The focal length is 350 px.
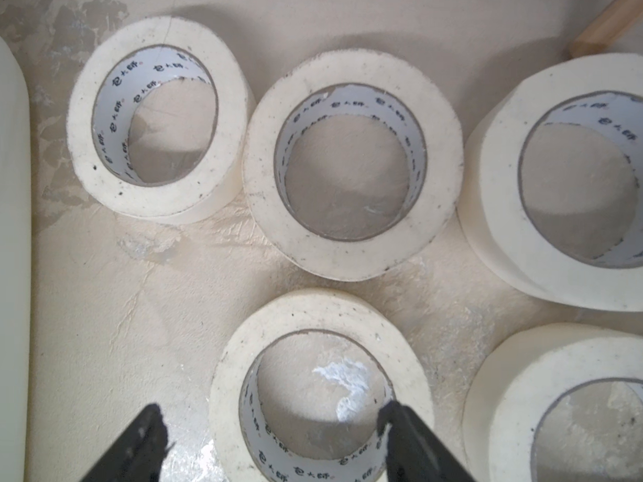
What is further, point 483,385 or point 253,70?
point 253,70

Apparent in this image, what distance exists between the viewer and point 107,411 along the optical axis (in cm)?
22.4

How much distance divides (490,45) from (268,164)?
0.510 feet

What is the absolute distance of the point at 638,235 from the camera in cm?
21.2

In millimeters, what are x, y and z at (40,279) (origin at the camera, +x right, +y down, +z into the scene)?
(-201, 26, 229)

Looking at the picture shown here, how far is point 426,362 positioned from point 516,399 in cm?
4.8

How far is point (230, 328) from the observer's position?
8.88 inches

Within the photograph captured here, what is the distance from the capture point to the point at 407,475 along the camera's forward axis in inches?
3.45

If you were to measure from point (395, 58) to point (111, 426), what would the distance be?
0.275 meters

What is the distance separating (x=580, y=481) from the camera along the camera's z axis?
21.8 cm

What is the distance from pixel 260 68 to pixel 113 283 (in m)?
0.170

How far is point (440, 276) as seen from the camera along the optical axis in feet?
0.736

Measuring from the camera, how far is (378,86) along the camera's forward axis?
0.193m

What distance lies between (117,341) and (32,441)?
8.8cm

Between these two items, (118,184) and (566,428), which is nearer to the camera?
(118,184)

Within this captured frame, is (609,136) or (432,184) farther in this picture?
(609,136)

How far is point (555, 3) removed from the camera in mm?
229

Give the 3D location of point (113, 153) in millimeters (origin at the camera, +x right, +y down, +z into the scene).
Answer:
(-135, -53, 212)

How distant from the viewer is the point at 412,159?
0.214 metres

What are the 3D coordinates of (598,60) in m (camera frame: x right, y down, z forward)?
(0.134, -0.083, 0.190)

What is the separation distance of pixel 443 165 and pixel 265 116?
98 mm
